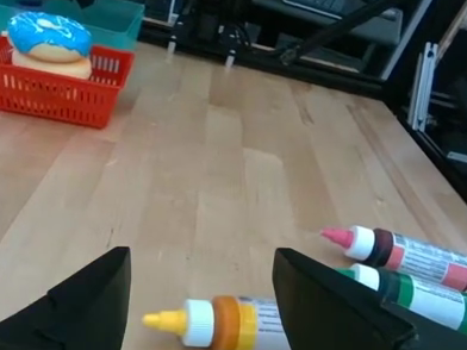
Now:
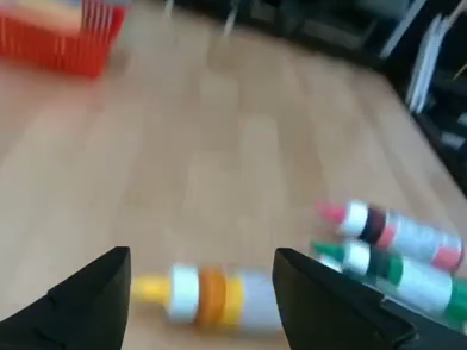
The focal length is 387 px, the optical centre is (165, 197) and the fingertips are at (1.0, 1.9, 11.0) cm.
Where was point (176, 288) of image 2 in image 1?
[192, 317]
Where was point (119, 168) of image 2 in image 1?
[132, 206]
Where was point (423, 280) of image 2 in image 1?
[435, 298]
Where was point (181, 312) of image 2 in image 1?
[197, 340]
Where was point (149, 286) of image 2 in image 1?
[166, 317]
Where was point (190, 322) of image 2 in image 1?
[206, 349]
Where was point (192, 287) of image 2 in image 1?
[207, 316]
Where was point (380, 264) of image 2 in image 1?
[390, 285]
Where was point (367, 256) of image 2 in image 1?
[377, 277]
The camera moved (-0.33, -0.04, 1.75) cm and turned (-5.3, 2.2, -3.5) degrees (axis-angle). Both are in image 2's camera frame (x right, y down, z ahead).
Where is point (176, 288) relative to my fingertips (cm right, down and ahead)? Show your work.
Same point in image 1: (192, 317)
Lens distortion: small
Corrected for the turn = (192, 317) rotated by (5.3, -2.2, 3.5) degrees = (171, 280)
Shift in y = 280 − 288 = -8 px, too small to triangulate
Depth by eye ≈ 21.8 cm
Right of the camera = (x − centre x) × depth / focal length = (176 − 165) × 21.8 / 387 = 0.6 cm
Down from the camera = (y − centre y) × depth / focal length = (288 − 197) × 21.8 / 387 = 5.1 cm
From the fingertips = (right, down, depth) − fingertips = (0.6, 5.1, 21.8) − (1.0, 1.9, 11.0) = (-0.4, 3.2, 10.8) cm
Is that point where the fingertips would close? no
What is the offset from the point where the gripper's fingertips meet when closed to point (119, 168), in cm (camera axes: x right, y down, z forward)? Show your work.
Same point in image 1: (132, 206)
Lens distortion: small
Corrected for the turn = (132, 206) rotated by (5.3, -2.2, 3.5) degrees = (117, 168)
Shift in x = 117 − 119 = -2 px, too small to triangulate
Depth by eye ≈ 31.9 cm
Right of the camera = (x − centre x) × depth / focal length = (119 − 165) × 31.9 / 387 = -3.8 cm
Down from the camera = (y − centre y) × depth / focal length = (168 − 197) × 31.9 / 387 = -2.4 cm
From the fingertips = (right, down, depth) − fingertips = (-3.8, -2.4, 31.9) − (1.0, 1.9, 11.0) = (-4.8, -4.3, 20.9) cm
Is that point where the fingertips would close? no
